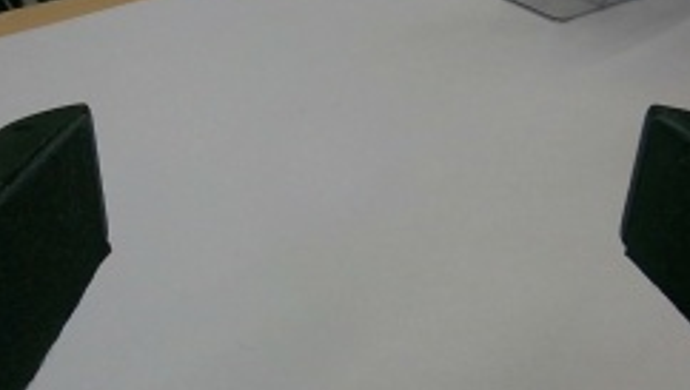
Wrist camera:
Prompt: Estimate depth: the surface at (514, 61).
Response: 374mm

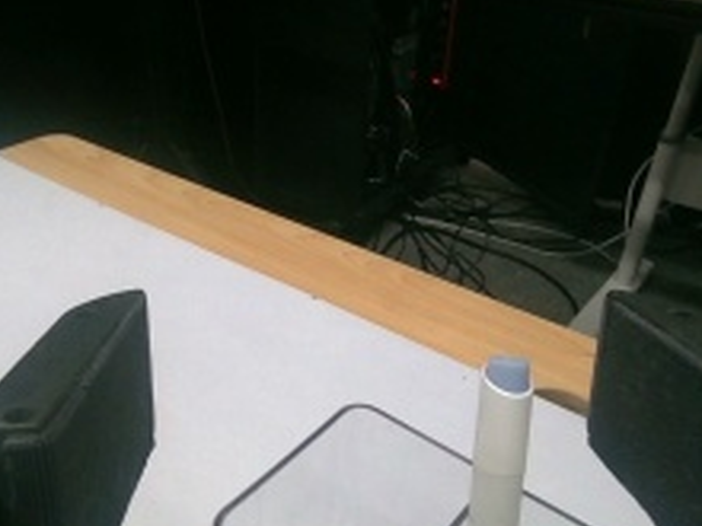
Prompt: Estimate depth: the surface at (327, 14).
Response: 1572mm

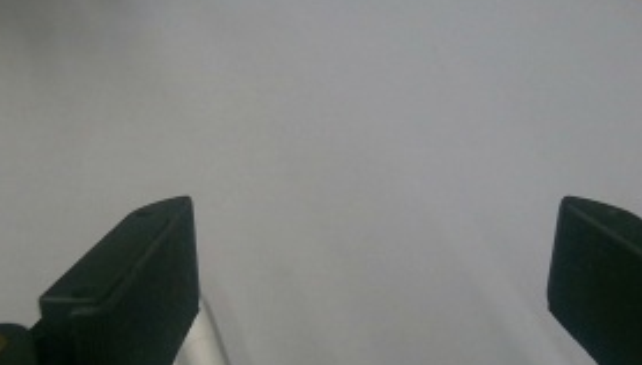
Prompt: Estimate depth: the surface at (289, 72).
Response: 309mm

